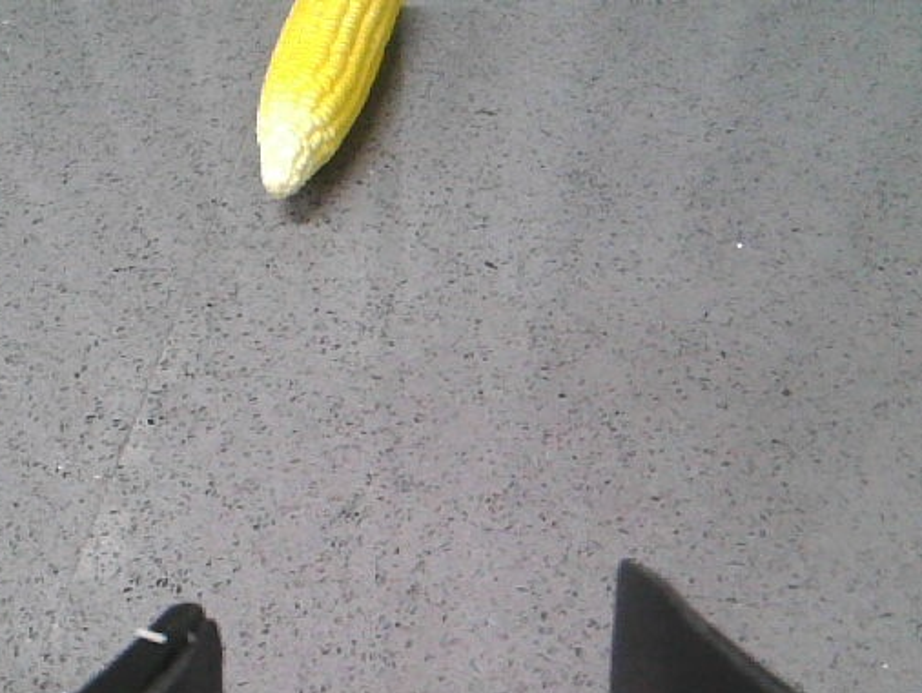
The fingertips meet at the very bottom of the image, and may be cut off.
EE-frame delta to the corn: Left 4cm / up 8cm / forward 34cm
